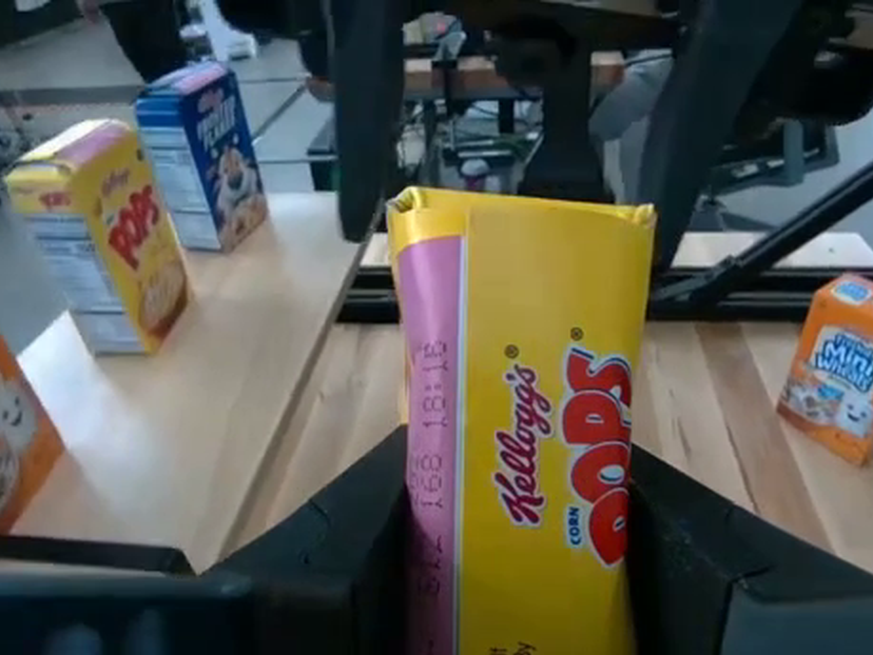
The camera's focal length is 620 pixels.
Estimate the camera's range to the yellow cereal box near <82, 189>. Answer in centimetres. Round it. 32 centimetres
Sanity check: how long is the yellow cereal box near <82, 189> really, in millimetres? 130 millimetres
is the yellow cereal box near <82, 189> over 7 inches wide nope
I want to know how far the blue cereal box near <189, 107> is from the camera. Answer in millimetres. 423 millimetres
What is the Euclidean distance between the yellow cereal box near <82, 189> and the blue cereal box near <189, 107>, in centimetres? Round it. 13 centimetres
